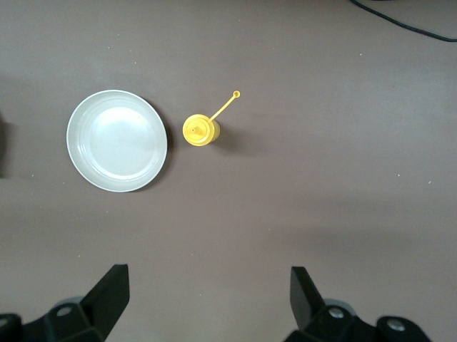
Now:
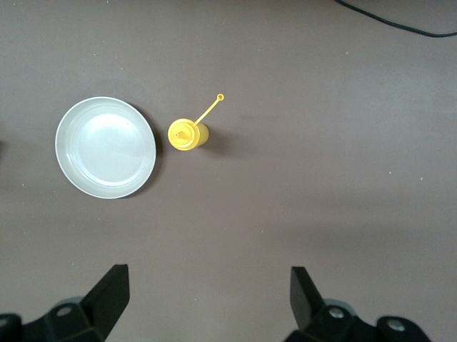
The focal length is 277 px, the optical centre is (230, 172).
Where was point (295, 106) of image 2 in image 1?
[307, 106]
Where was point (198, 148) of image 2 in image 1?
[210, 144]
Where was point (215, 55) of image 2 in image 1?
[229, 52]
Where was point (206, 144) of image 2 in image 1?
[217, 141]
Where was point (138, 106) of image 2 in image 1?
[150, 100]
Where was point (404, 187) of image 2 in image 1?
[412, 189]
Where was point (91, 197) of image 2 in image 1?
[99, 190]
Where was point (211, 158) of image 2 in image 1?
[222, 155]
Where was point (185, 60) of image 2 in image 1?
[199, 56]
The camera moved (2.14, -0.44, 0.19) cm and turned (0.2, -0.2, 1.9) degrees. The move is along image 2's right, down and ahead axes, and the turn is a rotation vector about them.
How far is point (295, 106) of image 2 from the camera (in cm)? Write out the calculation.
Same point in image 1: (307, 106)
Lens distortion: small
With the camera's turn undone = (307, 106) rotated by (-0.2, 0.2, -1.9) degrees = (306, 104)
Disparity in x = 306 - 295 = 11 px
Pixels from centre = 306 - 230 = 76 px
Depth = (focal length · move right - pixels from centre · move ahead) / disparity = (277 · 2.14 - 76 · 0.19) / 11 = (592.78 - 14.44) / 11 = 578.34 / 11 = 52.6 cm
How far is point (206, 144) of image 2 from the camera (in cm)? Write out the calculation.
Same point in image 1: (217, 141)
Lens distortion: small
With the camera's turn undone = (217, 141) rotated by (-0.2, 0.2, -1.9) degrees = (217, 142)
Disparity in x = 217 - 206 = 11 px
Pixels from centre = 217 - 230 = -13 px
Depth = (focal length · move right - pixels from centre · move ahead) / disparity = (277 · 2.14 - (-13) · 0.19) / 11 = (592.78 - (-2.47)) / 11 = 595.25 / 11 = 54.1 cm
